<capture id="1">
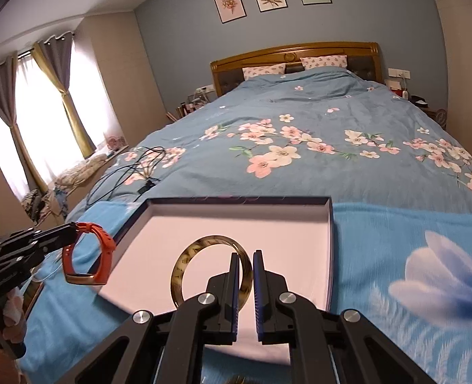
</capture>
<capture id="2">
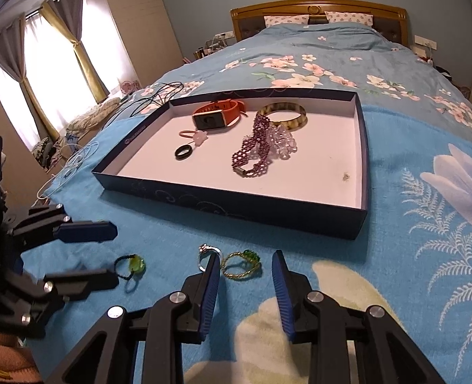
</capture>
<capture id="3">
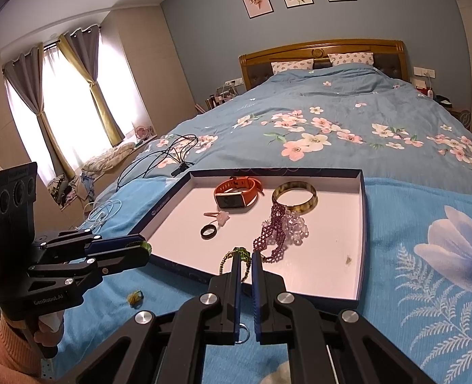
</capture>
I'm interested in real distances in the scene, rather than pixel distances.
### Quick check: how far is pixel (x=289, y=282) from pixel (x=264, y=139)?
18.7 inches

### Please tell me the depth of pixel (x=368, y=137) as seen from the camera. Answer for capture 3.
21.7 inches

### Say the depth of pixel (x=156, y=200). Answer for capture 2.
7.6 inches

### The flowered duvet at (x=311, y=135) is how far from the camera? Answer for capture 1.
26.6 inches

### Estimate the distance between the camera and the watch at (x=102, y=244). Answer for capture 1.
6.0 inches

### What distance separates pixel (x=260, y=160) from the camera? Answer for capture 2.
7.4 inches

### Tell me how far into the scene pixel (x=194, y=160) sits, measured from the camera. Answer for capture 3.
31.8 inches

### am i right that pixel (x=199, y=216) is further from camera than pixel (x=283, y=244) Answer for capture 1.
yes

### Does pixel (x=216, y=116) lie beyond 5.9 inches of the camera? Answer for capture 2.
yes

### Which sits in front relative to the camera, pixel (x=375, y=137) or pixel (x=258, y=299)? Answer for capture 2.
pixel (x=258, y=299)

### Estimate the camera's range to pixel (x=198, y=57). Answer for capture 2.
82.2 inches

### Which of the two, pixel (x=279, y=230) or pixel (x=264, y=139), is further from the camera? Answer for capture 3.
pixel (x=264, y=139)

